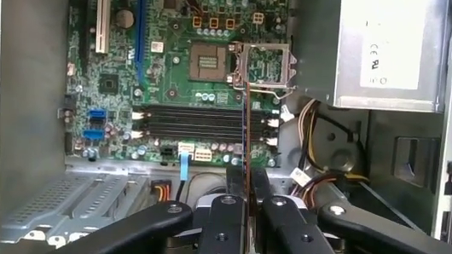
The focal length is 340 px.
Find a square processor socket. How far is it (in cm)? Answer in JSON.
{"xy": [207, 56], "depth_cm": 38.1}
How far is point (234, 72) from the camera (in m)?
0.378
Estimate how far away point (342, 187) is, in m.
0.331
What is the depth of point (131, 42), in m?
0.379
